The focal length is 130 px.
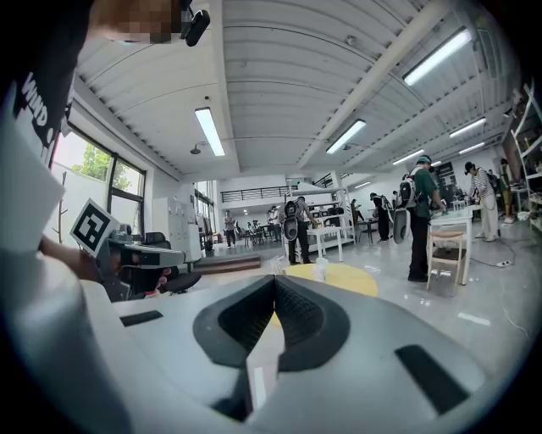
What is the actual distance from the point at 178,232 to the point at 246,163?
8.582 feet

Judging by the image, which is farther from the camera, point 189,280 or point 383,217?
point 383,217

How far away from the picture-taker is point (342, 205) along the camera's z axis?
3915mm

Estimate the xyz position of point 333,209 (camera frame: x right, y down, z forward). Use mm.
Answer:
(1778, -99, 3699)

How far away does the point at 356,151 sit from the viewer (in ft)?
10.904

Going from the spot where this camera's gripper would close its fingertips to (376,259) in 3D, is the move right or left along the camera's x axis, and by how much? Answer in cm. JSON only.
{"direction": "right", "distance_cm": 203.4}

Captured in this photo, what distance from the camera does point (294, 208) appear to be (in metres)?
2.520

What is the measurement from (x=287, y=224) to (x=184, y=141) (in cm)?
275.0

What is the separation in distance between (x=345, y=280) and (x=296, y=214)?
198.2 cm

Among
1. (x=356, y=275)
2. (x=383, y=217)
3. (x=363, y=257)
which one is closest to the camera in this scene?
(x=356, y=275)

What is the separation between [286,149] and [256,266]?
3.094 m

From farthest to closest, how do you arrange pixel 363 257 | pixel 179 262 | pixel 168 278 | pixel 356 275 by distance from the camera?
1. pixel 363 257
2. pixel 168 278
3. pixel 356 275
4. pixel 179 262

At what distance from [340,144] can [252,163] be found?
2416 millimetres

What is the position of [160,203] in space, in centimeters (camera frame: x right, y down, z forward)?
(-241.7, -19.4, 216.5)

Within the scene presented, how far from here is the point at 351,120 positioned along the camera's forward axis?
6.796 feet

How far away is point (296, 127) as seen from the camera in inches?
91.26

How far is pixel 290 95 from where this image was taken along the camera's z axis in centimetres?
152.3

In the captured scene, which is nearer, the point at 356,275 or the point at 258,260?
the point at 356,275

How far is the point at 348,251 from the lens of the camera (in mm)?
3025

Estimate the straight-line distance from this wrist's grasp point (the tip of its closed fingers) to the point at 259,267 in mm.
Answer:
3195

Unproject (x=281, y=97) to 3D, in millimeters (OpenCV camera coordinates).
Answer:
(101, -1769, 1569)

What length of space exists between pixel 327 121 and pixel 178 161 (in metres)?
3.661

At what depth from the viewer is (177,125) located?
1.639 metres

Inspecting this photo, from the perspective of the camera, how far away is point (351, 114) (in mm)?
1891

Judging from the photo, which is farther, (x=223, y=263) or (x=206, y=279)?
(x=223, y=263)

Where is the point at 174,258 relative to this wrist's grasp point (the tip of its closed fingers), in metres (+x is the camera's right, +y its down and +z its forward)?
(-0.153, 0.018, 0.059)

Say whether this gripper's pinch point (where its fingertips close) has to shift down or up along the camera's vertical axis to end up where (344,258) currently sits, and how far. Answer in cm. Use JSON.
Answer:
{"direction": "down", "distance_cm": 97.7}
